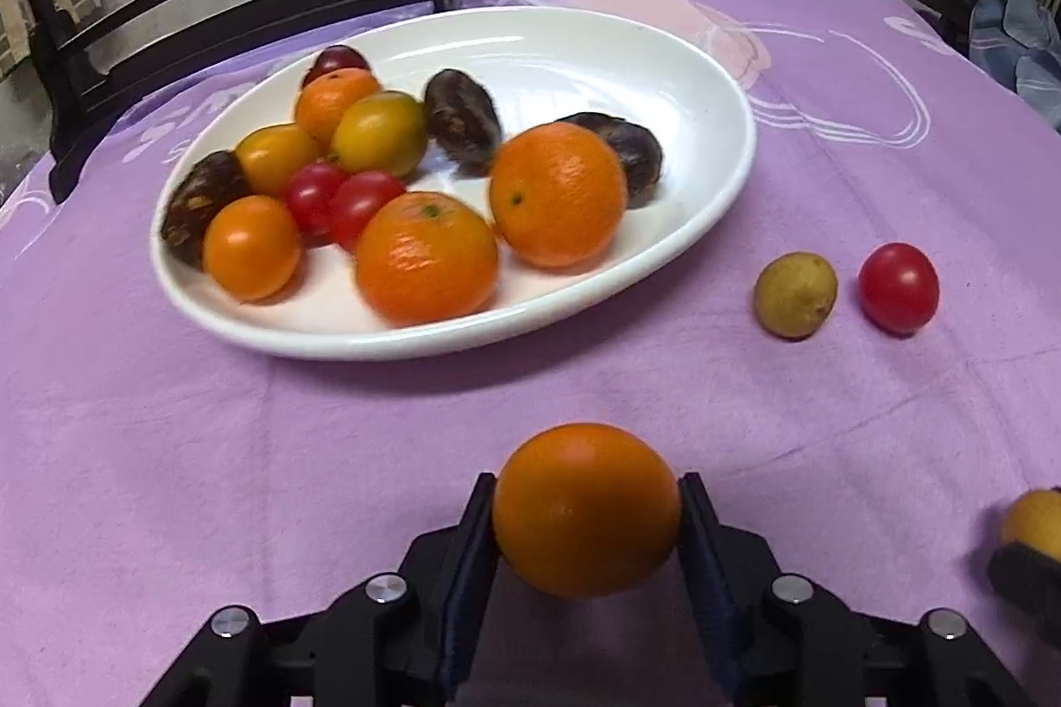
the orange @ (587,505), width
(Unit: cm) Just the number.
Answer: 3.7
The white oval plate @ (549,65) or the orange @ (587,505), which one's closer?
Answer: orange
